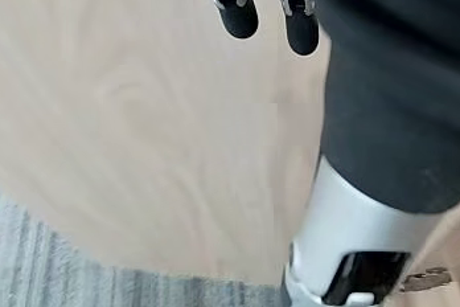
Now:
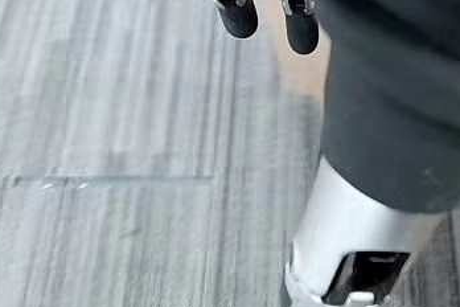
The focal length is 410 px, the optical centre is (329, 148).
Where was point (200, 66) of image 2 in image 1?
[7, 250]
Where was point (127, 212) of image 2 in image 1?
out of view
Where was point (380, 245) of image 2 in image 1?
on the gripper
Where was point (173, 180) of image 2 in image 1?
out of view
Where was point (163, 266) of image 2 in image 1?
out of view
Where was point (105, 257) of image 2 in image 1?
out of view
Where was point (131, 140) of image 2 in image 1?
out of view
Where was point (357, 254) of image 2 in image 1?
on the gripper
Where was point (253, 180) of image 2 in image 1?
out of view
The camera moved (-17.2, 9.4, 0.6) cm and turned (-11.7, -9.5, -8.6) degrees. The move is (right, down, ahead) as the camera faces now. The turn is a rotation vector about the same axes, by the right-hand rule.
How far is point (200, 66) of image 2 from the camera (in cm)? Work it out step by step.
Same point in image 1: (7, 250)
Lens distortion: small
With the camera's turn undone = (7, 250) rotated by (11.7, 9.5, 8.6) degrees = (105, 120)
Disparity in x = 105 − 200 = -95 px
Pixels from centre = 105 − 329 = -224 px
Depth = (focal length × move right − pixels from centre × move ahead) ÷ disparity = (410 × (-17.2) − (-224) × 0.6) ÷ (-95) = (-7052 − (-134.4)) ÷ (-95) = -6917.6 ÷ (-95) = 72.8 cm
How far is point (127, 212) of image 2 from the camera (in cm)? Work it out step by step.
Same point in image 1: out of view, so can't triangulate
Estimated depth ≈ 64.9 cm
